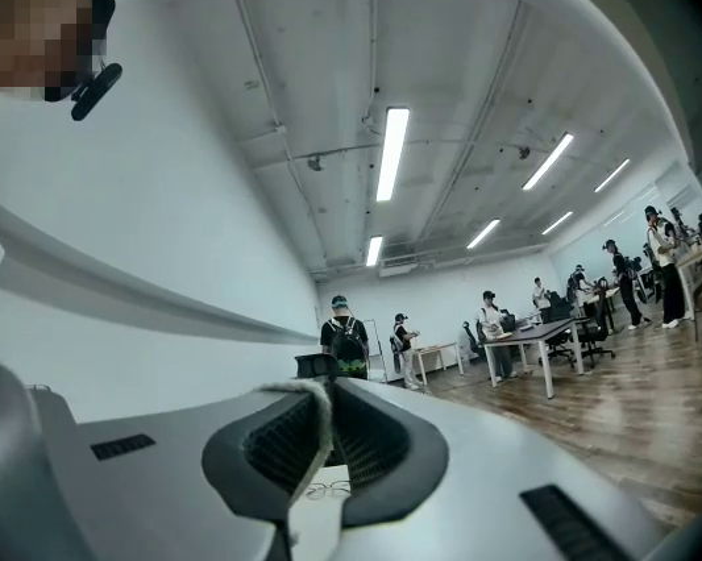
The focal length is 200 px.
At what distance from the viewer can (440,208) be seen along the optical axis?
337.2 cm

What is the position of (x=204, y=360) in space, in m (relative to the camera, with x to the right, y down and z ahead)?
(-0.849, 0.480, 0.941)

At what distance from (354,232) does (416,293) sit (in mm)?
2313

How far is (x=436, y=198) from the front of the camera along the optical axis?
3194 millimetres

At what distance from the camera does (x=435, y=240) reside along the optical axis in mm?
4695

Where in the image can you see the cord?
(325, 415)

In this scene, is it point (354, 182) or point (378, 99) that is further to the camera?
point (354, 182)

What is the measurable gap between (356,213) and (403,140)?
63.68 inches

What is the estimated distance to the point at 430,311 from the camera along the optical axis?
469.2 centimetres

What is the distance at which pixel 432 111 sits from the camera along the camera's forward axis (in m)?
1.679

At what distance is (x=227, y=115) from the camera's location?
1154 millimetres

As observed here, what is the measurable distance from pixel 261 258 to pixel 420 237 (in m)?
3.582

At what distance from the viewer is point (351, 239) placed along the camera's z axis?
12.423 feet

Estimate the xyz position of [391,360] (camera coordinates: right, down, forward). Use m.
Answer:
(0.973, 1.869, 4.464)

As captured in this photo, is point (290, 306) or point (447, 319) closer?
point (290, 306)

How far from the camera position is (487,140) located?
2.108 metres

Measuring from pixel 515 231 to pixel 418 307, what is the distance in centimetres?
349.8

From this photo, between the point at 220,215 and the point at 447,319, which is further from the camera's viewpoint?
the point at 447,319
